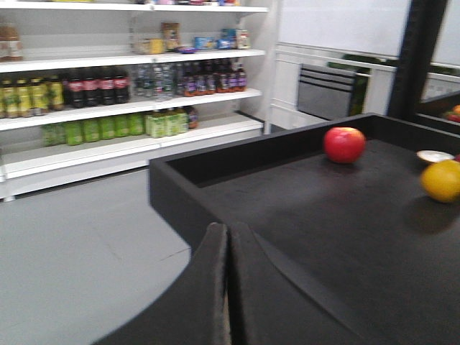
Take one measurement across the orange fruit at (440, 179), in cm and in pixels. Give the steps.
Real size ≈ 8.0 cm
Edges: (440, 162), (440, 201)
Apparent size = 201 − 162 = 39 px
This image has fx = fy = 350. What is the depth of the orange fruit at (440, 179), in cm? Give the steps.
Distance from the camera = focal length × real size / apparent size = 350 × 8.0 / 39 = 71.8 cm
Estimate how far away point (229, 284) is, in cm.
9.7
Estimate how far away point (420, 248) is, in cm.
58.2
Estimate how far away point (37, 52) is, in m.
2.369
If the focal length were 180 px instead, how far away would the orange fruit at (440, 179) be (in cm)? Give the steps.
Distance from the camera = focal length × real size / apparent size = 180 × 8.0 / 39 = 36.9 cm
